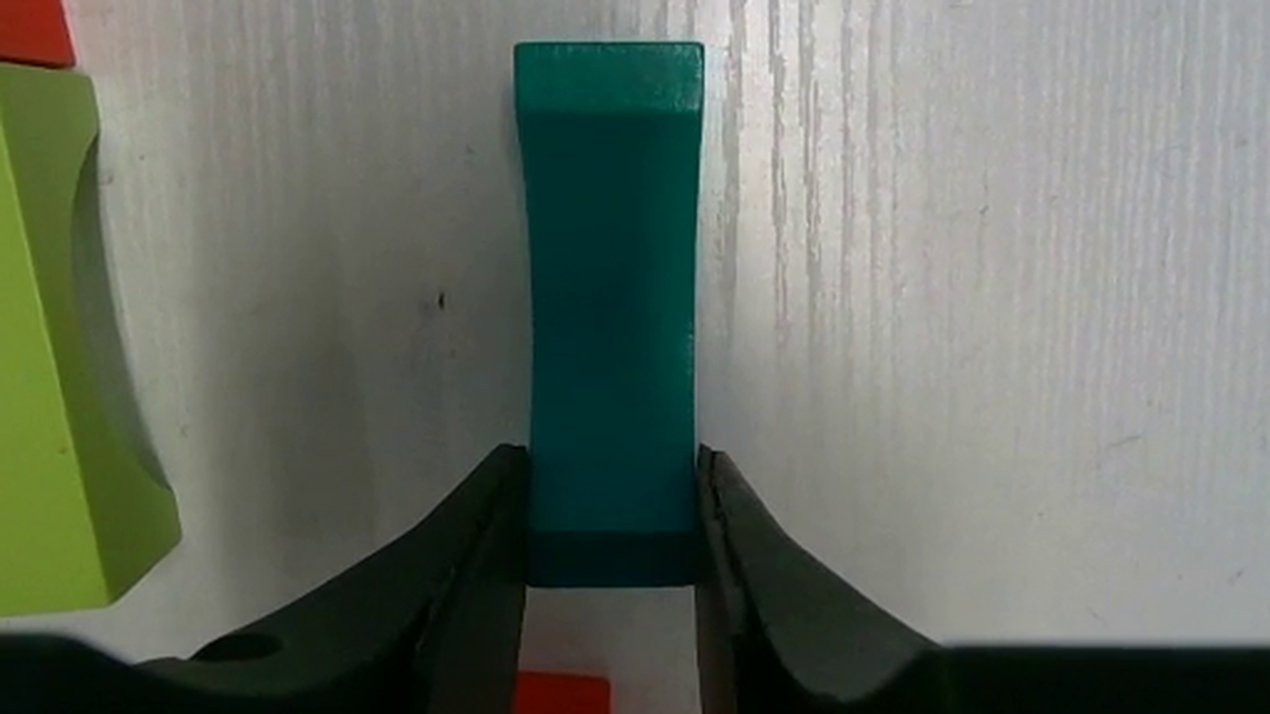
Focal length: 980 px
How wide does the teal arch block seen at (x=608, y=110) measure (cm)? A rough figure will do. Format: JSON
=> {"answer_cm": 2}
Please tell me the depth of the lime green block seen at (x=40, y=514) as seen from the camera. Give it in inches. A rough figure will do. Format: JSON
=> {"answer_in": 5}
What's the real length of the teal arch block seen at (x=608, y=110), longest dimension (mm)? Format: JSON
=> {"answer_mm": 77}
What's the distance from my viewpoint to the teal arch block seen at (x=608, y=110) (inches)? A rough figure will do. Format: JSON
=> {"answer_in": 5}
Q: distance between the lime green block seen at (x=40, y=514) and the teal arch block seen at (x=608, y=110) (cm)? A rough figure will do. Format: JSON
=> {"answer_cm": 10}
